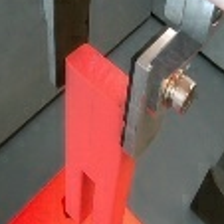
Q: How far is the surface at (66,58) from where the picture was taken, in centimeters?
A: 15.5 centimeters.
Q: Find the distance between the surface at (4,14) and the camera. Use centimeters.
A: 46.5 centimeters.
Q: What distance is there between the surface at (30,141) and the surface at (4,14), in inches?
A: 5.8 inches.
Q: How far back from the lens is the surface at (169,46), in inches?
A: 4.7 inches.
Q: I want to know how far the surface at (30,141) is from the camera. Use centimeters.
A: 47.5 centimeters.
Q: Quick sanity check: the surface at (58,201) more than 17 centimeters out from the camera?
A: Yes.
